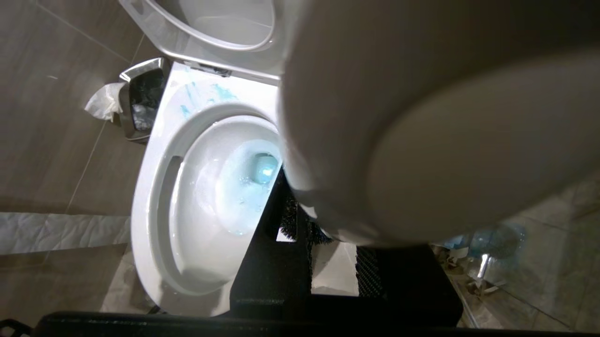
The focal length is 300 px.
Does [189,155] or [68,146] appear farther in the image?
[68,146]

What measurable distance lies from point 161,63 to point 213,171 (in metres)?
0.344

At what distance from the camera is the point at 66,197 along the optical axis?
0.832 metres

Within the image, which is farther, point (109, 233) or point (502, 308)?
point (109, 233)

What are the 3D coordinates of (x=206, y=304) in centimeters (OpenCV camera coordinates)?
(-17.5, 25.2, 54.8)

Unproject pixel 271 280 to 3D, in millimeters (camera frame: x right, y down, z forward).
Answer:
(-7, 27, 72)

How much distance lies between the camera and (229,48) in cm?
47.9

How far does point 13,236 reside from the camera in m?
0.645

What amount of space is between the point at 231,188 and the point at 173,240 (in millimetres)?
177

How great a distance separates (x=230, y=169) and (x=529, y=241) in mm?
781

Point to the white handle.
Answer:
(350,162)

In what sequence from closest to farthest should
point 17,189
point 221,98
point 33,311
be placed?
point 221,98 < point 17,189 < point 33,311

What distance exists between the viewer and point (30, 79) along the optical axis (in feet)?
2.187

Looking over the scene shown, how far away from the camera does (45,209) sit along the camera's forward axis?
792 millimetres

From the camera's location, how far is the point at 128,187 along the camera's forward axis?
3.339ft

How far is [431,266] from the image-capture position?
0.081 m

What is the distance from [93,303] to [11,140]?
64.3cm

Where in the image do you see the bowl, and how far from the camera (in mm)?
[154,187], 616 mm

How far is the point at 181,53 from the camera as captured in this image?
0.586 m
